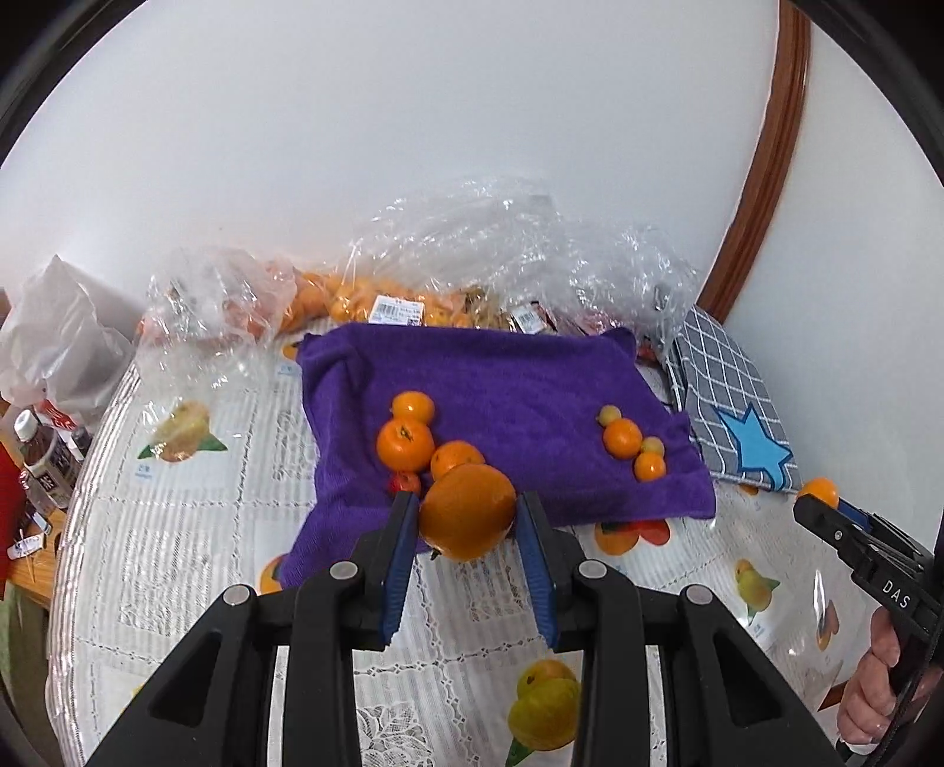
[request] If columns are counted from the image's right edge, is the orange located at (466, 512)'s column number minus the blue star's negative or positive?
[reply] positive
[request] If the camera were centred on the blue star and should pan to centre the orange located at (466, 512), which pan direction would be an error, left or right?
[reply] right
